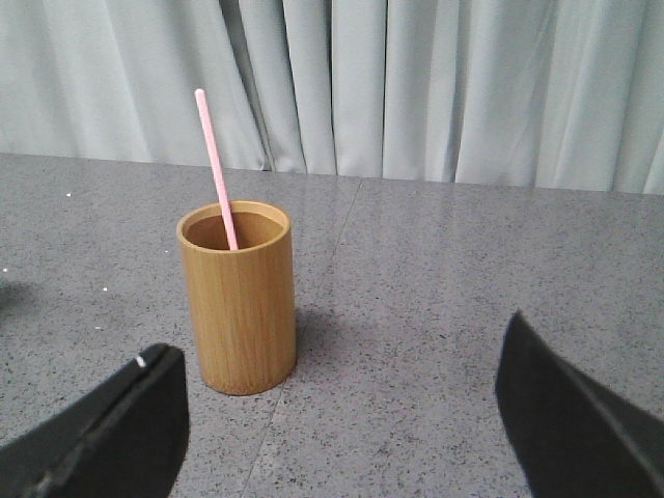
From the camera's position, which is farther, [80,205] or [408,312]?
[80,205]

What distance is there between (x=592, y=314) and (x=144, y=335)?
0.414 m

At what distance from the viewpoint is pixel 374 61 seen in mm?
699

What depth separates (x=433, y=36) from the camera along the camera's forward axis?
684 millimetres

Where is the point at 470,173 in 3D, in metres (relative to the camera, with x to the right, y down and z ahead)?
(0.210, -0.093, 0.756)

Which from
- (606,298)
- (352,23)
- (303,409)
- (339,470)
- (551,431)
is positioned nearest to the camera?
(551,431)

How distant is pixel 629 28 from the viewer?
627mm

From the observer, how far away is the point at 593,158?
710 millimetres

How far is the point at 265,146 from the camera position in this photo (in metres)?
0.797

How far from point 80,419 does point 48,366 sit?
0.405 meters

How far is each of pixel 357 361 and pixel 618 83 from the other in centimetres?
51.2

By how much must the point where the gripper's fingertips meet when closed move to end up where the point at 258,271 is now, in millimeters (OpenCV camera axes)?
(-51, -8, 232)

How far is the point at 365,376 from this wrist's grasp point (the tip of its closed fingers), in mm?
311

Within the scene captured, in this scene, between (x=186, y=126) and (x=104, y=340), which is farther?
(x=186, y=126)

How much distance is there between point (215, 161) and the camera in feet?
1.271

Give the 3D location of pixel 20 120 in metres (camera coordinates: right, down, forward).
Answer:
(-0.513, -0.193, 0.857)

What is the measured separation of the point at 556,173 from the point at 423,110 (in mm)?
209

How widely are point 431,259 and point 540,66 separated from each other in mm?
317

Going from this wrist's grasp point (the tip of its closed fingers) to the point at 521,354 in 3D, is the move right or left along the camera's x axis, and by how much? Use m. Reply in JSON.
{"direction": "right", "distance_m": 0.035}

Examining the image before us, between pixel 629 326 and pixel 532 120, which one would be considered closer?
pixel 629 326

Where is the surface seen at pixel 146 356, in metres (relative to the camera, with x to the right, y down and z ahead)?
(-0.037, 0.024, 0.104)

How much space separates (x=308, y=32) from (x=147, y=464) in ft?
2.259

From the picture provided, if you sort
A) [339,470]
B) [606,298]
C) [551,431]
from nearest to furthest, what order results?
[551,431] → [339,470] → [606,298]

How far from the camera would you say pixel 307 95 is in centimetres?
74.4

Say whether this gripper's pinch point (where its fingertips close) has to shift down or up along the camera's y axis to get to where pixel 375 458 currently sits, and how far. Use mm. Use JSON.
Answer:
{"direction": "down", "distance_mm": 118}

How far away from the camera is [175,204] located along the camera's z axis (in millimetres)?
709

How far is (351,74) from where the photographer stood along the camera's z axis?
0.717m
